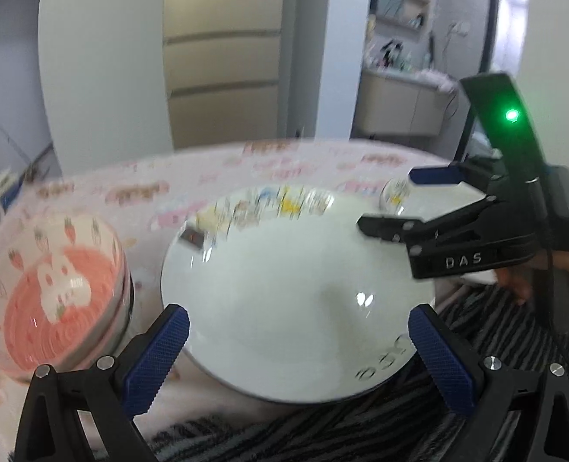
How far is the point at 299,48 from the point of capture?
1361 millimetres

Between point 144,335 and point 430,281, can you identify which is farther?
point 430,281

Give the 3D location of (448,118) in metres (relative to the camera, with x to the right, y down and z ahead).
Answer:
(1.275, -0.891, 1.653)

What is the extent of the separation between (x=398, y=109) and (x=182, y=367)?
1.761m

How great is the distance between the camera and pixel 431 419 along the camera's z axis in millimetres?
106

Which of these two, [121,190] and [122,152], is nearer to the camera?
[121,190]

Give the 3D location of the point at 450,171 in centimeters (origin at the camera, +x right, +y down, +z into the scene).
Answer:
(14.8, -5.4, 20.1)

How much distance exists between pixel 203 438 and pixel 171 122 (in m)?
1.229

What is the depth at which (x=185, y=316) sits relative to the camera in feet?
0.342

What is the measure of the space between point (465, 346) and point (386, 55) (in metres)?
2.112

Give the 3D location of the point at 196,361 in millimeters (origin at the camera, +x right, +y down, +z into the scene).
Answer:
(-49, 71, 127)

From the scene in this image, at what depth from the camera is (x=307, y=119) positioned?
1.478 metres

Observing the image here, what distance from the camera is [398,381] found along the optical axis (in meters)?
0.138

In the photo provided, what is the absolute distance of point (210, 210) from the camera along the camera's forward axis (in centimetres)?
23.4

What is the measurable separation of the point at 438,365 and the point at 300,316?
0.129 meters

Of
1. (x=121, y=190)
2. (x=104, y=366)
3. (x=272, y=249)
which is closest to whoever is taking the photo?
(x=104, y=366)

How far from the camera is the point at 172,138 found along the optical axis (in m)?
1.112

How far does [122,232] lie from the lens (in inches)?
10.66

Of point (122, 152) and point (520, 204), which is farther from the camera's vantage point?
point (122, 152)

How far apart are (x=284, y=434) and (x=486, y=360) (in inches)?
4.22

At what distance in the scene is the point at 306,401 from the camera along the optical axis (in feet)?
0.374

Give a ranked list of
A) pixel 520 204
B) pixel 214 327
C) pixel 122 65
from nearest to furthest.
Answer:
1. pixel 520 204
2. pixel 214 327
3. pixel 122 65

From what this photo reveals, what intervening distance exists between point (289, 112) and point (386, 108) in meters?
0.666
